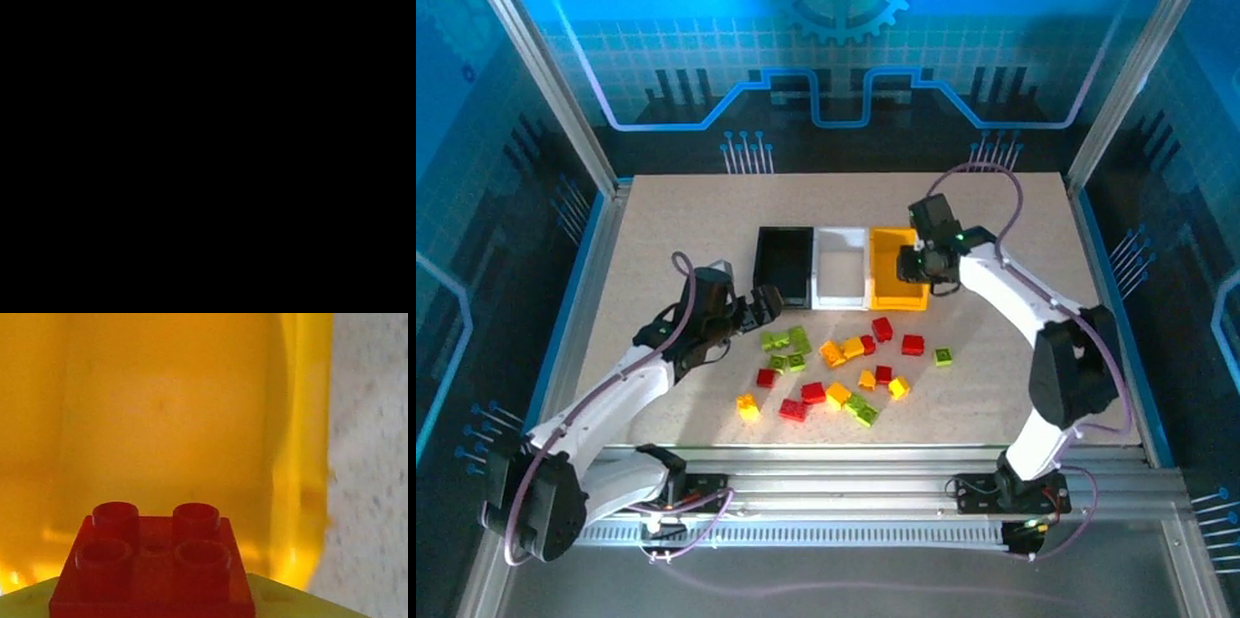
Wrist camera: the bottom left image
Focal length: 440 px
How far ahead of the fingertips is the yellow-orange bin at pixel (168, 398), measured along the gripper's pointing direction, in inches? 5.2 inches
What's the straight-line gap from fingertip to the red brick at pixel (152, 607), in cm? 2.7 centimetres
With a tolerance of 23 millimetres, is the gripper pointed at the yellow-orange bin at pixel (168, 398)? Yes
